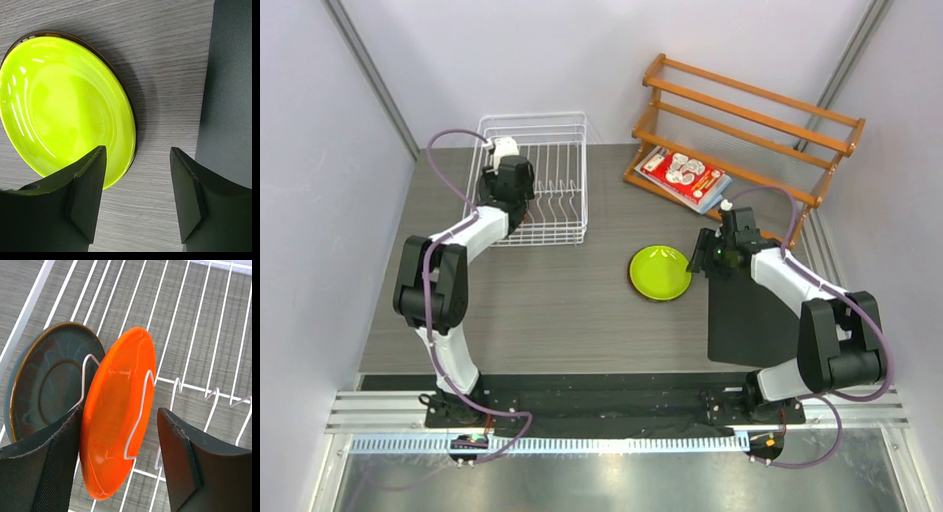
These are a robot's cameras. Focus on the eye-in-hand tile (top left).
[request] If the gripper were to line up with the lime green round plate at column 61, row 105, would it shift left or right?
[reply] left
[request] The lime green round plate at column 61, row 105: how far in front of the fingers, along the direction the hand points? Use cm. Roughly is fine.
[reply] 6
